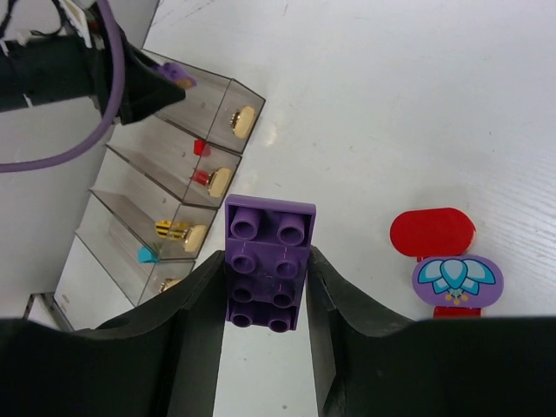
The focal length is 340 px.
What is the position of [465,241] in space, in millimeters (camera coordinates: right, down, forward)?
(141, 23, 258)

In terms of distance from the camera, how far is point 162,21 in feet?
1.926

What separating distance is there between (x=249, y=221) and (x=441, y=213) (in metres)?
0.203

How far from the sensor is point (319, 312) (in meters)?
0.091

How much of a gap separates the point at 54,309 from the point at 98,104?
1.860 ft

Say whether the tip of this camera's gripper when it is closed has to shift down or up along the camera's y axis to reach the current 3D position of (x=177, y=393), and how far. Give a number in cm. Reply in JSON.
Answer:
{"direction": "down", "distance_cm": 1.9}

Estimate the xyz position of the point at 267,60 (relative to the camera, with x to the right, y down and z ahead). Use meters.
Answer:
(-0.017, -0.197, 0.447)

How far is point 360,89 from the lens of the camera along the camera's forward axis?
37.0cm

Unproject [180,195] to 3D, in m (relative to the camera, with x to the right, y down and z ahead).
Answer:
(-0.148, -0.023, 0.510)

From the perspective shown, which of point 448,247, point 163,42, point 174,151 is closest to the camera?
point 448,247

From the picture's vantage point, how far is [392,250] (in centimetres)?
33.2

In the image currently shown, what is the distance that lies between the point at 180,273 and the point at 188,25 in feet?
1.280

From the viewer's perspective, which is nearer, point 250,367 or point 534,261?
point 534,261

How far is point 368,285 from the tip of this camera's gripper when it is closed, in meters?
0.221

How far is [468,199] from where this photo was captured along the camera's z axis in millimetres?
300

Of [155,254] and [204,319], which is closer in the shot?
[204,319]

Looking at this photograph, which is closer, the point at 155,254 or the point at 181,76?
the point at 181,76

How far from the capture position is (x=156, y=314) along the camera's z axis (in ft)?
0.261

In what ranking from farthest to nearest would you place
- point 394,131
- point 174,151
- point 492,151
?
point 174,151 → point 394,131 → point 492,151

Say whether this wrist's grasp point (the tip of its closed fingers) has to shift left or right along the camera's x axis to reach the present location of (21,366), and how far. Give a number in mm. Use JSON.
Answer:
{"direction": "left", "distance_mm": 21}

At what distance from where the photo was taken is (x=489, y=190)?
0.292 m

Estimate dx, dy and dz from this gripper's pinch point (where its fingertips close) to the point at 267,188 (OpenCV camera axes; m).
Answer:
(-0.010, -0.046, 0.275)

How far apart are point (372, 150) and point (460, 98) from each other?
0.092 metres

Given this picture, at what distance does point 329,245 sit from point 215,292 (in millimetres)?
268

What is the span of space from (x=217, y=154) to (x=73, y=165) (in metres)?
0.456

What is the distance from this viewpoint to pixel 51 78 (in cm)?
30.6

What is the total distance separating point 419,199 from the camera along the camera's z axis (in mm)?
324
